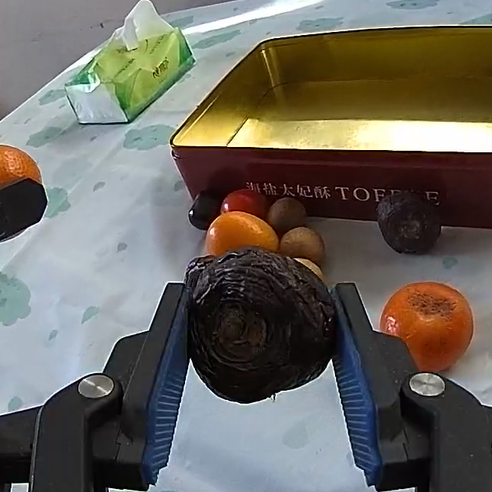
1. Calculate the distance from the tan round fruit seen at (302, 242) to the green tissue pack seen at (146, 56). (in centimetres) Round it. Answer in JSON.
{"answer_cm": 34}
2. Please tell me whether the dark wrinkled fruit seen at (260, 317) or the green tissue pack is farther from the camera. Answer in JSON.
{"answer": "green tissue pack"}
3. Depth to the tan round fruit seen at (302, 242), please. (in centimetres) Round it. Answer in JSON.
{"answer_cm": 25}
